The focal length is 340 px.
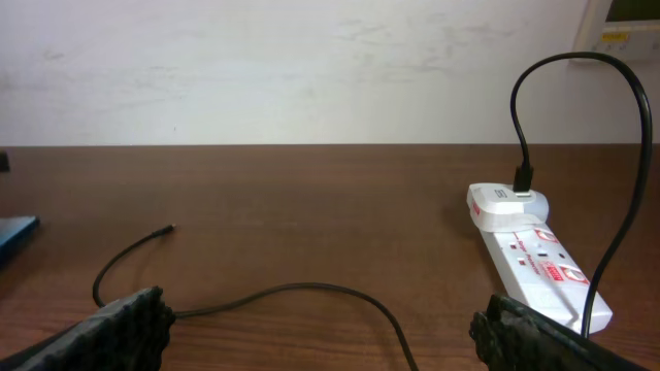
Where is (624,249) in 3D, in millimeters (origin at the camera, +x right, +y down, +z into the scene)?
(313, 69, 349)

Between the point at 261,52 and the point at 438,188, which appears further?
the point at 261,52

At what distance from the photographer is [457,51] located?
20.90 inches

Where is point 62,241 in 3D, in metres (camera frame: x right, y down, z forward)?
(-0.322, 0.070, 0.404)

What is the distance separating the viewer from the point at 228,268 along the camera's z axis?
0.35 metres

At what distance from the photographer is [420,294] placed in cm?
31.1

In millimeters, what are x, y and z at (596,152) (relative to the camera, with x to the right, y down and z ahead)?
(455, -55, 560)

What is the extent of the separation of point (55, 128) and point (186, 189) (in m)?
0.38

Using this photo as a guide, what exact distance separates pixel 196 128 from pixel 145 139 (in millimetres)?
112

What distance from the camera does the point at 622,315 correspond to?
281 millimetres

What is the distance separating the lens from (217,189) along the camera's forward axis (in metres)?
0.50

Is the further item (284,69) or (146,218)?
(284,69)

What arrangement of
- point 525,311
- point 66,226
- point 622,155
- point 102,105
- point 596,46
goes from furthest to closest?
1. point 102,105
2. point 622,155
3. point 596,46
4. point 66,226
5. point 525,311

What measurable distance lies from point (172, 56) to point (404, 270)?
51.6 centimetres

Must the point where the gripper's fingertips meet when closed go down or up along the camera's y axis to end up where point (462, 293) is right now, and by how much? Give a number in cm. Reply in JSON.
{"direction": "down", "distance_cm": 6.6}

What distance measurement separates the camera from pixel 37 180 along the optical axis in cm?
55.3

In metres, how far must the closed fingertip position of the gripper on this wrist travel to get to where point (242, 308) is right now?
0.24

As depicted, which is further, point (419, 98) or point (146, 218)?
point (419, 98)

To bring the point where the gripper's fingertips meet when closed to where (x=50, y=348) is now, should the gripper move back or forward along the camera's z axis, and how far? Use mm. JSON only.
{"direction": "back", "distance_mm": 35}

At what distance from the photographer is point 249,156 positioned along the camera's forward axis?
0.60m

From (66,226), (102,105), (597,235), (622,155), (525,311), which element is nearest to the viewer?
(525,311)

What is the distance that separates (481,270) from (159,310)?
1.044 feet

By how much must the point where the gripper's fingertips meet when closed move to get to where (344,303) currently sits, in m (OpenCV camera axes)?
(0.017, 0.074, 0.211)

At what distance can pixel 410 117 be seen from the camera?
593 mm

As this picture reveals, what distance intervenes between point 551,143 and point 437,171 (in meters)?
0.25

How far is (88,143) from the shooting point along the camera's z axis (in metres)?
0.67

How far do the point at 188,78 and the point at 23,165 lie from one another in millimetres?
348
